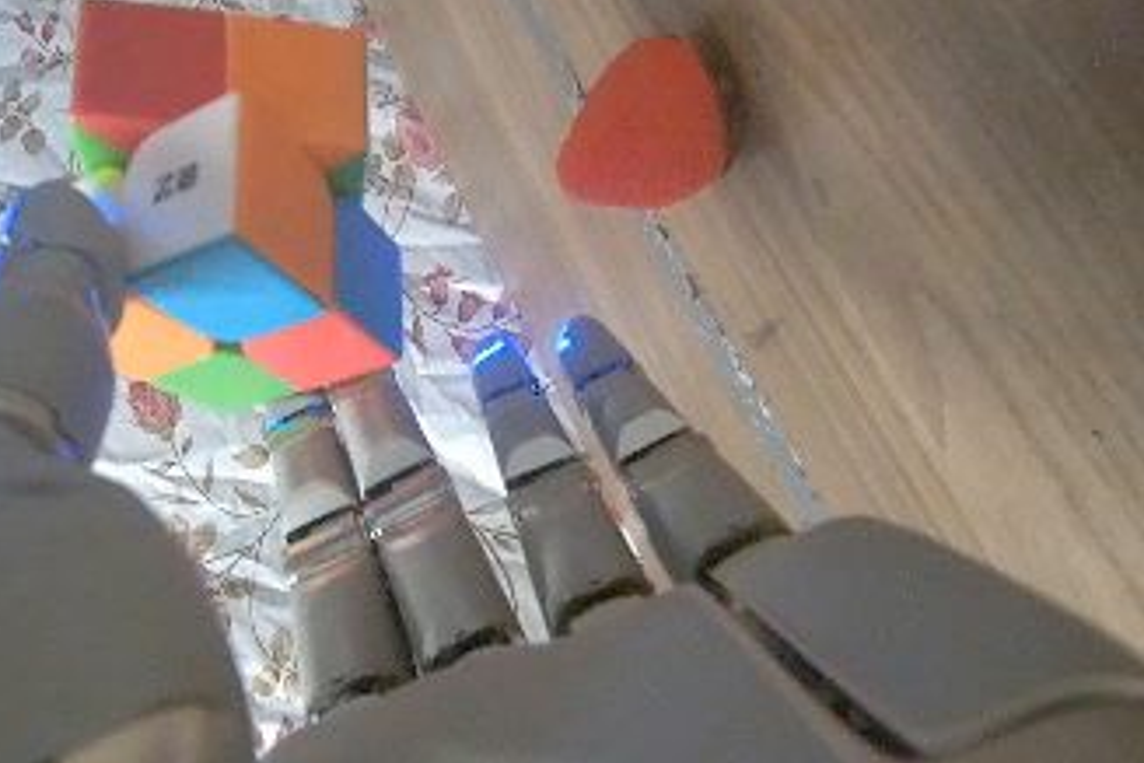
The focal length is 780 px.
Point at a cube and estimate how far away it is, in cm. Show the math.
Location: (341, 344)
Opposite edges: (299, 386), (391, 241)
Apparent span = sqrt((391 - 299)^2 + (386 - 241)^2) = 172 px
Actual span ≈ 3.0 cm
Distance from the camera = focal length * actual span / apparent span = 780 * 3.0 / 172 = 13.6 cm
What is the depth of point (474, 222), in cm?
57.4
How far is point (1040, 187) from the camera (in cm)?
13.6
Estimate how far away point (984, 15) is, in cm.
13.2
